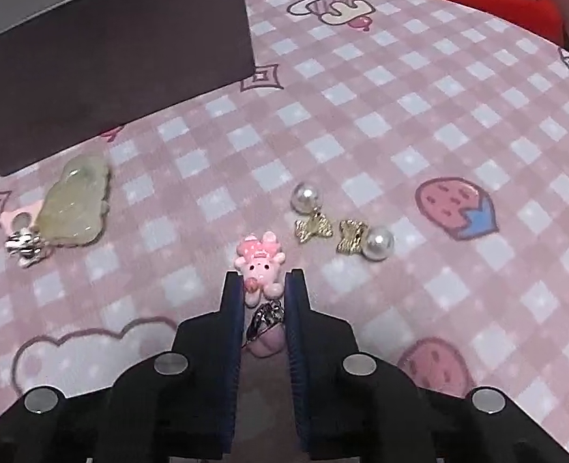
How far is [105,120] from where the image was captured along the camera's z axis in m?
0.179

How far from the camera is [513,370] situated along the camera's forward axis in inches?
4.48

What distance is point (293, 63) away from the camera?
0.656 feet

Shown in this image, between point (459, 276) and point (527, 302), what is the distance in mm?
27

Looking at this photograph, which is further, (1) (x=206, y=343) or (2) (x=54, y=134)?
(2) (x=54, y=134)

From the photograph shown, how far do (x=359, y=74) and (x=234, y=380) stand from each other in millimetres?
157

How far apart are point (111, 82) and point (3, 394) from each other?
5.38 inches

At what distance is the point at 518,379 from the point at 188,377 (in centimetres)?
9.9

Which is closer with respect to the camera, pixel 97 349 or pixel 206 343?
pixel 206 343

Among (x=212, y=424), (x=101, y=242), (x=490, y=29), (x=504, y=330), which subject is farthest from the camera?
(x=490, y=29)

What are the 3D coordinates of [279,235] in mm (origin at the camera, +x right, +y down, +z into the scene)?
(-2, 1, 148)

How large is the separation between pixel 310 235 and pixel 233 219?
0.029 metres

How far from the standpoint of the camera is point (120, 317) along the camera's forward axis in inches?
5.31

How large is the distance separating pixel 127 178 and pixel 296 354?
113 mm

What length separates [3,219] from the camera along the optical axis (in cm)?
16.1

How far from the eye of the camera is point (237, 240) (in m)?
0.148

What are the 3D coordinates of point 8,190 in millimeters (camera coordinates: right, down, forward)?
(-132, -16, 170)

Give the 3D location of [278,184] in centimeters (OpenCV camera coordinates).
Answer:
(-0.2, -1.8, 16.0)

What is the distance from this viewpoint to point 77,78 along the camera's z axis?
15.7 cm

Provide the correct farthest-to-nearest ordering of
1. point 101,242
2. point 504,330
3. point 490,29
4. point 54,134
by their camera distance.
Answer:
1. point 490,29
2. point 54,134
3. point 101,242
4. point 504,330

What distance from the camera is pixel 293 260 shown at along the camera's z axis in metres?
0.142

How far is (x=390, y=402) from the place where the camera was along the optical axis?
7.3 centimetres

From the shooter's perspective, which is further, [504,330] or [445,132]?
[445,132]
